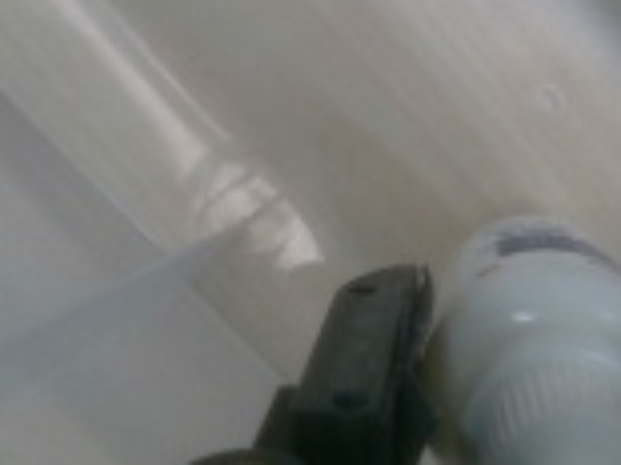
Can you tell how far the point at (370,262) is from the camera? In inches, please. Answer: 6.3
Is the point at (282,82) or the point at (334,414) the nearer one? Answer: point at (334,414)
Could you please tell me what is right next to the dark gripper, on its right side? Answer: A whitish plastic container with a ridged part.
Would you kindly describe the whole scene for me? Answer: This is a blurry close-up of a pale, beige-grey surface with a bright, shiny patch of light near the middle. A dark gripper part reaches in from the bottom, beside a whitish plastic container with a ridged part at the lower right. A greyish, see-through-looking area covers the lower left.
Which has more distance from the camera: the point at (526,174) or the small white plastic dropper bottle at pixel (550,398)? Answer: point at (526,174)
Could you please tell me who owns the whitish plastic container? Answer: The photo can't show who owns it.
How much distance lies between the point at (370,262) and the small white plastic dropper bottle at pixel (550,398), point to point? In inches, please. Answer: 3.5
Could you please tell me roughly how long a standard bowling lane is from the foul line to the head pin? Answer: It is about 18.3 metres, or 60 feet, long.
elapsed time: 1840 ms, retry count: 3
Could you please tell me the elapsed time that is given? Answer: 1840 ms
